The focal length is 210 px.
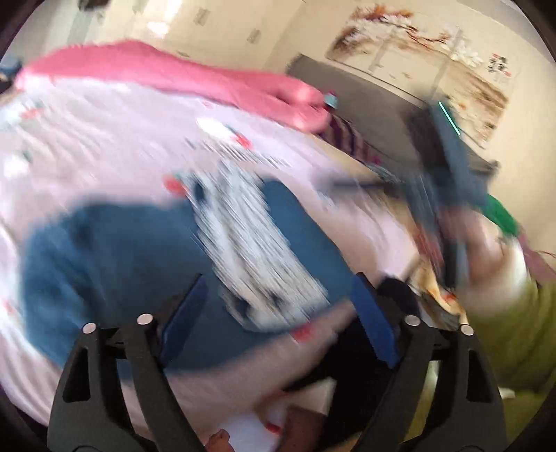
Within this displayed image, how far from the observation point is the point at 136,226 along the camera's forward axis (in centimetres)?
16.4

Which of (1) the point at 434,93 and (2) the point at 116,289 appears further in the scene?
(1) the point at 434,93

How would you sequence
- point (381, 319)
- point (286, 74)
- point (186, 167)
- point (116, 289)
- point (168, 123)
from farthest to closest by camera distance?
point (286, 74), point (168, 123), point (186, 167), point (116, 289), point (381, 319)

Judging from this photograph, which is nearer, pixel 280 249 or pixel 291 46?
pixel 280 249

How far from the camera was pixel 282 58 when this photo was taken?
7.633 feet

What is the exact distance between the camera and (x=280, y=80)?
3.431 feet

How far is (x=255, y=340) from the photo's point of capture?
0.562 feet

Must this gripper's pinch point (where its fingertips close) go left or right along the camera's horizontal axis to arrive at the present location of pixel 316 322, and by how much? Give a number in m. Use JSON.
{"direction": "right", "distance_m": 0.047}

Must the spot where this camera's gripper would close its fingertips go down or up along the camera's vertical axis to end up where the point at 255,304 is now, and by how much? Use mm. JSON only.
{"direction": "down", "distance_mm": 42}

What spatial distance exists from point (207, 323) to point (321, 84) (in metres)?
2.075

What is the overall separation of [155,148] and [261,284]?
30.1cm

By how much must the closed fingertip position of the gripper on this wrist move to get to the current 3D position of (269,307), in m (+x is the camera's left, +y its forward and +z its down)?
(0.008, 0.062, 0.047)

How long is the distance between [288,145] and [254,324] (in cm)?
57.5

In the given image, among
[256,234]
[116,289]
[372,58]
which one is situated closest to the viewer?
[116,289]

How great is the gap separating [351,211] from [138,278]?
18.04 inches

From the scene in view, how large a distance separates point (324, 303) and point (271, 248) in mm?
89

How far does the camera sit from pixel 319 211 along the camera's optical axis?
1.341 ft

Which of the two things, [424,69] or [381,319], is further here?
[424,69]

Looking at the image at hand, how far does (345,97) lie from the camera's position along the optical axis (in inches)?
59.64

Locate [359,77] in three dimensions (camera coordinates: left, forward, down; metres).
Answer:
(-0.727, 1.492, -1.293)

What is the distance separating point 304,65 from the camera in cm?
179.8

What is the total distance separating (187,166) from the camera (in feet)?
1.087

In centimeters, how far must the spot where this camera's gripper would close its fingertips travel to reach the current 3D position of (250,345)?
8.6

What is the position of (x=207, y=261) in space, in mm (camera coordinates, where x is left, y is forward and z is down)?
(65, 190, 37)

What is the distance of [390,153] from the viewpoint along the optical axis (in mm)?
1298

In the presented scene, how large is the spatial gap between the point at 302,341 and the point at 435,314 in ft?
2.614

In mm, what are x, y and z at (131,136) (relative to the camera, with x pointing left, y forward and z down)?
(276, 309, -162)
